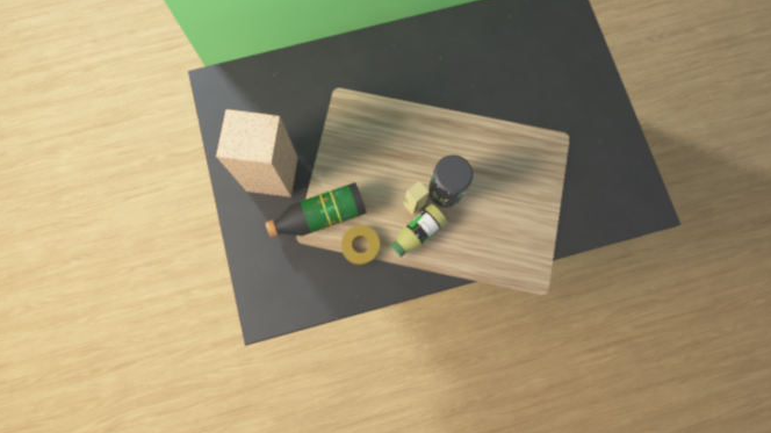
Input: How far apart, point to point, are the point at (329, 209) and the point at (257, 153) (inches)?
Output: ~7.5 inches.
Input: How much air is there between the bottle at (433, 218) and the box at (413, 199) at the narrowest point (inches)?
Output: ~0.3 inches.
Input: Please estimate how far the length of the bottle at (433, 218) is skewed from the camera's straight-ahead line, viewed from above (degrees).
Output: ~44°.
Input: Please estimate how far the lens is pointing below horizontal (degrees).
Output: ~78°.
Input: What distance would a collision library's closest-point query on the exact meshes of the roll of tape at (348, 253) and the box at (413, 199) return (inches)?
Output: ~3.0 inches.
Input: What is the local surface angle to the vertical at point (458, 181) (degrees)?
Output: ~89°.
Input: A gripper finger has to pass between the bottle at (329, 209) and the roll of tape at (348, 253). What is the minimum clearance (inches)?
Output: ~0.6 inches.
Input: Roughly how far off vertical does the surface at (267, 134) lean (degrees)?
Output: ~90°.
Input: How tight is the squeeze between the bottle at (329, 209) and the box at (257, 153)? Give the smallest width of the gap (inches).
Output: ~0.9 inches.
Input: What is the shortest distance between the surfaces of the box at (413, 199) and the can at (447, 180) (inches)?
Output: ~0.6 inches.
